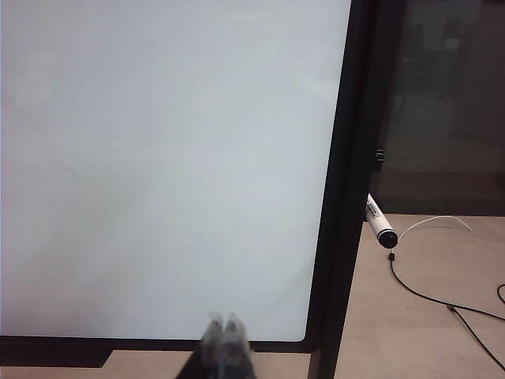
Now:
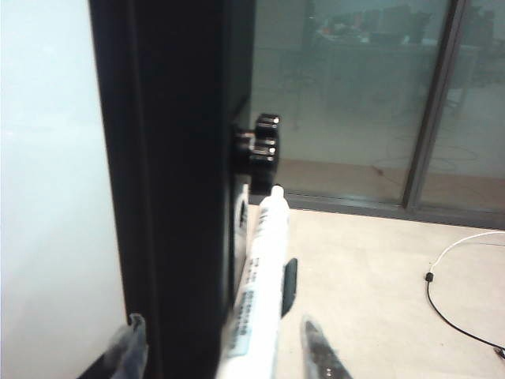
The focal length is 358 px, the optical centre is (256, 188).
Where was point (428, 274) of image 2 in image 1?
[391, 254]
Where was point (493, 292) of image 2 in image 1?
[443, 264]
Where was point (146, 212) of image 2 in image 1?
[346, 176]
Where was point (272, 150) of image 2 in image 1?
moved
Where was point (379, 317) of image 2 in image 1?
[355, 292]
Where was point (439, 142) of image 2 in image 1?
[389, 144]
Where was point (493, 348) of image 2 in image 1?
[446, 306]
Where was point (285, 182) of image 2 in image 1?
hidden
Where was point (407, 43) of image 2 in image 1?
hidden
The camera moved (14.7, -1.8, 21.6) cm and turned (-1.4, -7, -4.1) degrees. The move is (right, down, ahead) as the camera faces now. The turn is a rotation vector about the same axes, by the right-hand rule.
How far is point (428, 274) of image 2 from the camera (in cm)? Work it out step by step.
Same point in image 1: (391, 254)
Lens distortion: small
With the camera's turn undone = (391, 254) rotated by (1.4, 7, 4.1) degrees = (438, 260)
Disparity in y = 260 - 274 = -14 px
Pixels from centre = 260 - 188 = 72 px
Depth = (focal length × move down - pixels from centre × move ahead) / disparity = (358 × (-1.8) - 72 × 21.6) / (-14) = (-644.4 - 1555.2) / (-14) = -2199.6 / (-14) = 157.1 cm
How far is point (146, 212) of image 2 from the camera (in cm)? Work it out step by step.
Same point in image 1: (346, 176)
Lens distortion: small
With the camera's turn undone = (346, 176) rotated by (1.4, 7, 4.1) degrees = (395, 175)
Disparity in x = 395 - 146 = 249 px
Pixels from centre = 395 - 256 = 139 px
Depth = (focal length × move right - pixels from centre × move ahead) / disparity = (358 × 14.7 - 139 × 21.6) / 249 = (5262.6 - 3002.4) / 249 = 2260.2 / 249 = 9.1 cm
